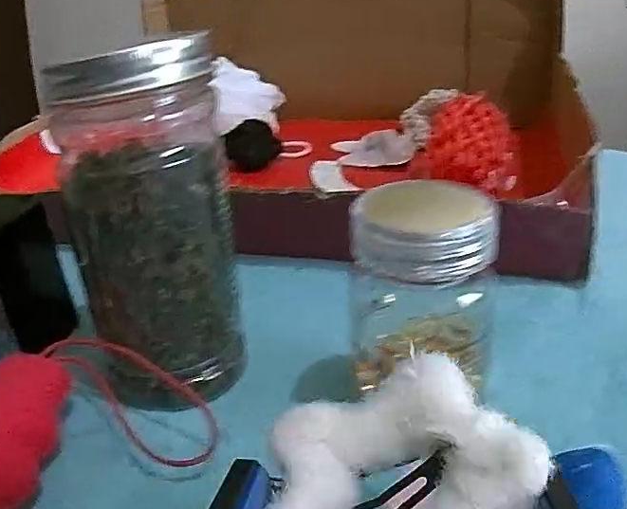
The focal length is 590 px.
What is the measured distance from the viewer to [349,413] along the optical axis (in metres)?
0.12

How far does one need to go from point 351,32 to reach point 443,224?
38.3 centimetres

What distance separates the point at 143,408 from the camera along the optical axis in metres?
0.21

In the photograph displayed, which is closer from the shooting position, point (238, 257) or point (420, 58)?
point (238, 257)

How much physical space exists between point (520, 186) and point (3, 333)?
31.2 cm

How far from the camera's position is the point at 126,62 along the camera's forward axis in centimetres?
15.4

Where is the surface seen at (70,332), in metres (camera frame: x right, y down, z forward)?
(-0.115, 0.033, 0.257)

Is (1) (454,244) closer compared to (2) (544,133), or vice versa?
(1) (454,244)

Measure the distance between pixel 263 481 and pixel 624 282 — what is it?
0.22m

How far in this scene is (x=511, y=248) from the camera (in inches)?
10.16

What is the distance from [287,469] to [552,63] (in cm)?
42.5

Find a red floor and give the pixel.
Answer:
[299,178]

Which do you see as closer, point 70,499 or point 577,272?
point 70,499

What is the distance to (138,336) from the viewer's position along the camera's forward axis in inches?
7.60

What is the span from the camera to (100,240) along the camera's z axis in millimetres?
178

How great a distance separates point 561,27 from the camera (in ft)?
1.33

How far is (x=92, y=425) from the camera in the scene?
20.2 cm

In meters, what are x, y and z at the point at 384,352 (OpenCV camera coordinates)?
(0.021, 0.028, 0.168)
